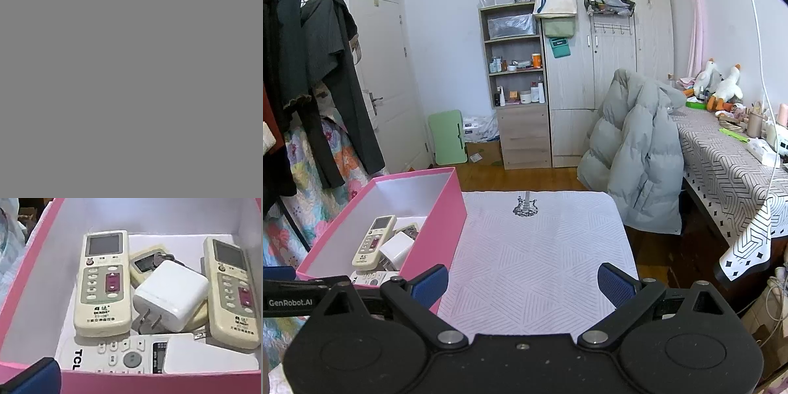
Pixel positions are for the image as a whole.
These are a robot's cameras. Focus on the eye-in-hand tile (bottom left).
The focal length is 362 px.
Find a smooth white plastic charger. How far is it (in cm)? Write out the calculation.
Location: (173, 296)
Opposite edges: (148, 323), (190, 269)
Size in pixels = sqrt((190 - 148)^2 + (323 - 269)^2) = 68 px
Actual size ≈ 6.4 cm
Distance = focal length * actual size / size in pixels = 362 * 6.4 / 68 = 34.1 cm
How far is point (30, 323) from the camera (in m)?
0.272
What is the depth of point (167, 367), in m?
0.283
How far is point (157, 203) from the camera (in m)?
0.435
